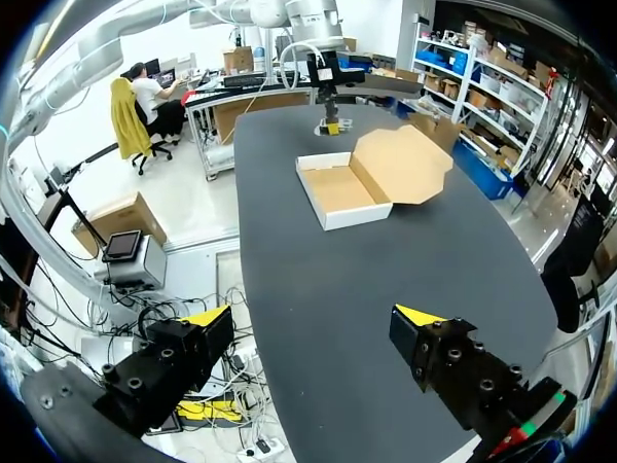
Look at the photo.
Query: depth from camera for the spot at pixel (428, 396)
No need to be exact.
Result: about 21 centimetres
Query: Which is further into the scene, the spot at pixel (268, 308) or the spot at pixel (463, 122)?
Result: the spot at pixel (463, 122)
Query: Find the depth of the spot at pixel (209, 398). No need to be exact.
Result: about 67 centimetres
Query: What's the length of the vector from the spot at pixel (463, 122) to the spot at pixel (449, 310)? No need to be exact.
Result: about 330 centimetres
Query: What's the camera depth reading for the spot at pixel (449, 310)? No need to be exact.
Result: about 29 centimetres
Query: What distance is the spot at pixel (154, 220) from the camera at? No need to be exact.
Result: about 115 centimetres
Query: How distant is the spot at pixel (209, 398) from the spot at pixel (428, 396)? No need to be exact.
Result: about 92 centimetres
